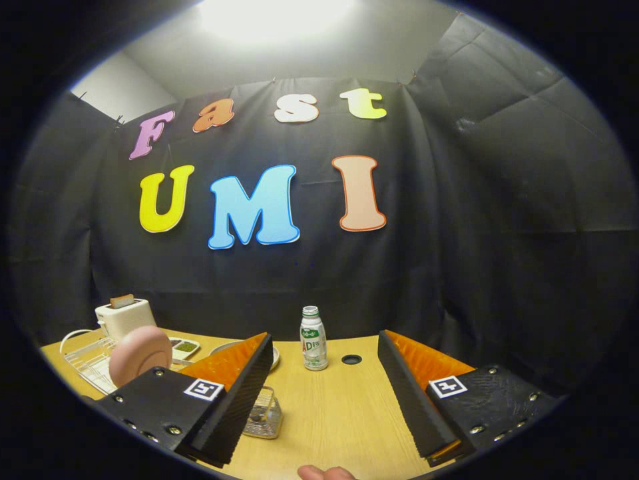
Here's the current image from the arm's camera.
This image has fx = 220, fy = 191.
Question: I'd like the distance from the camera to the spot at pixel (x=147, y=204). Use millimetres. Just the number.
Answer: 708

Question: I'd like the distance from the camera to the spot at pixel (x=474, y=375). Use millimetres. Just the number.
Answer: 57

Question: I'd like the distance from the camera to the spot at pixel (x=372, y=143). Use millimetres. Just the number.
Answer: 717

